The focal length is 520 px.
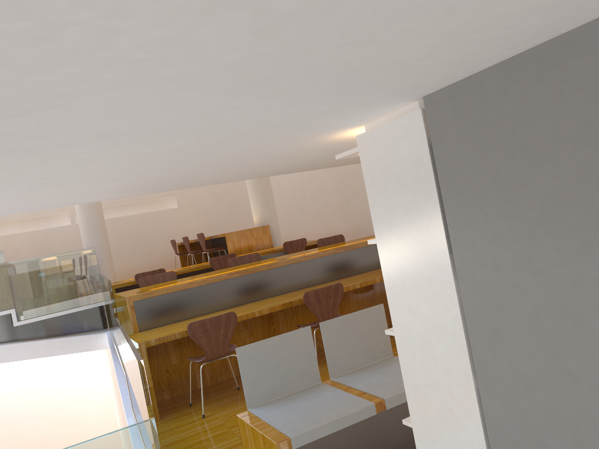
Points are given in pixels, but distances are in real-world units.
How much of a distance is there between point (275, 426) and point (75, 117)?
187 cm

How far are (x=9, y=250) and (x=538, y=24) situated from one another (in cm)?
1081

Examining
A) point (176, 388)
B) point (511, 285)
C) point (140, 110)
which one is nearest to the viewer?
point (140, 110)

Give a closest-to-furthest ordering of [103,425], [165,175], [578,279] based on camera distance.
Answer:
[578,279] → [165,175] → [103,425]

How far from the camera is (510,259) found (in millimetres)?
1311

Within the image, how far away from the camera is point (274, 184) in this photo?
478 inches

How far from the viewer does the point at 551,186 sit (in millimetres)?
1174

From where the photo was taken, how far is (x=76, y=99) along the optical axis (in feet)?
2.95

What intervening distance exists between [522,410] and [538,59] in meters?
0.88

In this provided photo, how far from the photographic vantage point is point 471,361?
1.51 meters

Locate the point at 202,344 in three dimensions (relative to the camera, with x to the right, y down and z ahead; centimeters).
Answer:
(-72, 88, 381)

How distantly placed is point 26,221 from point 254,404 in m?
9.20

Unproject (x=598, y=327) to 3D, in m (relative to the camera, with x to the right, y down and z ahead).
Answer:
(0.65, 0.23, 1.13)

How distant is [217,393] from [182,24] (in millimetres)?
3995

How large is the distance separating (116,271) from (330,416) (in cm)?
923

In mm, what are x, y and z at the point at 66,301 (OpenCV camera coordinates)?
(-3124, 1039, 6951)

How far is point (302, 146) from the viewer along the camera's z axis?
201 cm

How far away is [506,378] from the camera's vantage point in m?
1.39

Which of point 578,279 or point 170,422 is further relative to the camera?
point 170,422

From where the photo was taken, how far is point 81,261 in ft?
23.3

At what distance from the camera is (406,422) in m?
1.84

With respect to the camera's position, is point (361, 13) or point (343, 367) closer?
point (361, 13)

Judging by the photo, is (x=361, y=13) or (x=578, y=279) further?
(x=578, y=279)
